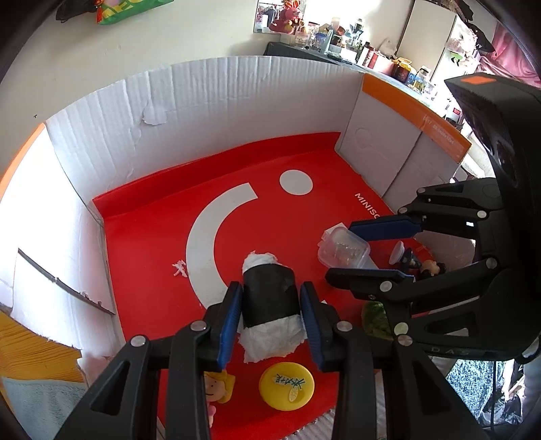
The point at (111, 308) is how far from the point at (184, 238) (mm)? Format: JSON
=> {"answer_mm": 77}
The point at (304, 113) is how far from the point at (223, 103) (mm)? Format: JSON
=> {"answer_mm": 79}
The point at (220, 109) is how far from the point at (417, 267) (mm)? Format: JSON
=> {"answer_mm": 200}
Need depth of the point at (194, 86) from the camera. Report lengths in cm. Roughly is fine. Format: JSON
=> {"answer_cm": 11}
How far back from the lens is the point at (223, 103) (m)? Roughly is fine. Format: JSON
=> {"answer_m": 0.13}
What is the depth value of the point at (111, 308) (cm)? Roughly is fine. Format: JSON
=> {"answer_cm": 11}
